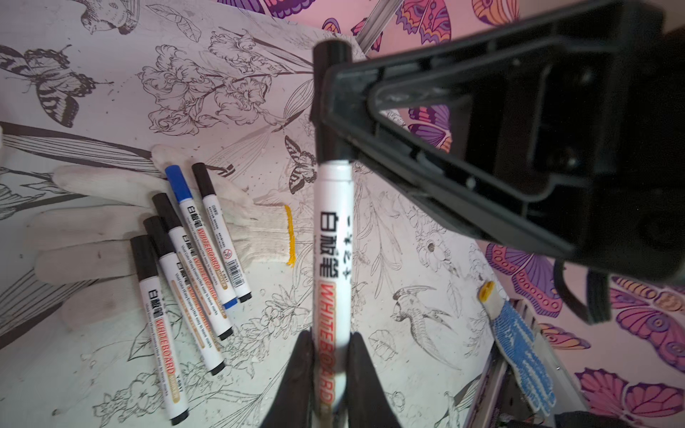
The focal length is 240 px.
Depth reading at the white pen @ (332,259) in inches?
3.0 inches or so.
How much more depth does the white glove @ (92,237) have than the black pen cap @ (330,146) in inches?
Approximately 4.6 inches.
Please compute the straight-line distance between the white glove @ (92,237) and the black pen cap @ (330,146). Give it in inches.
Approximately 9.0 inches.
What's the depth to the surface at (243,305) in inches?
I'd say 9.5 inches.
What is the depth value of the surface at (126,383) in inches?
About 7.0 inches.
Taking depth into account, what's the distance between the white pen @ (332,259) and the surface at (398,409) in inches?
Somewhere around 12.3 inches.
